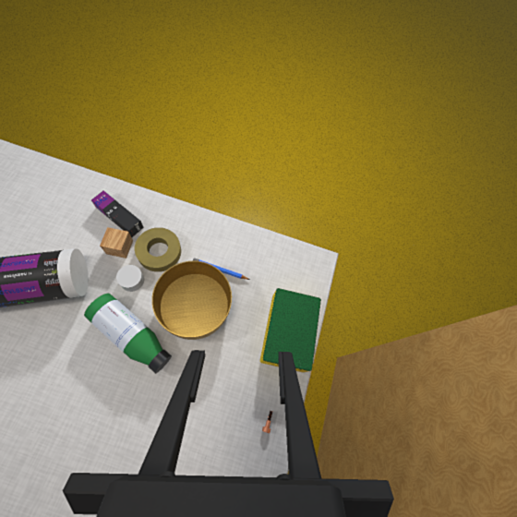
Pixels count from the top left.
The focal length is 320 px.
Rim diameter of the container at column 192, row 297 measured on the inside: 106 millimetres
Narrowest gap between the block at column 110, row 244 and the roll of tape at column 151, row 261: 11 millimetres
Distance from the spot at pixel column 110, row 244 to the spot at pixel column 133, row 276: 60 millimetres
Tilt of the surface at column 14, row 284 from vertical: 58°
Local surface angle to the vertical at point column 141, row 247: 89°
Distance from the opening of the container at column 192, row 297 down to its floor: 44 millimetres
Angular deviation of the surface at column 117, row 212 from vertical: 89°
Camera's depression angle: 66°
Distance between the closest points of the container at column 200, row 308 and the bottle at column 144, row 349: 14 millimetres
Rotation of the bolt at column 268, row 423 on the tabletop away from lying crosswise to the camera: 73°
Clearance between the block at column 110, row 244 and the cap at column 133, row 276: 21 millimetres
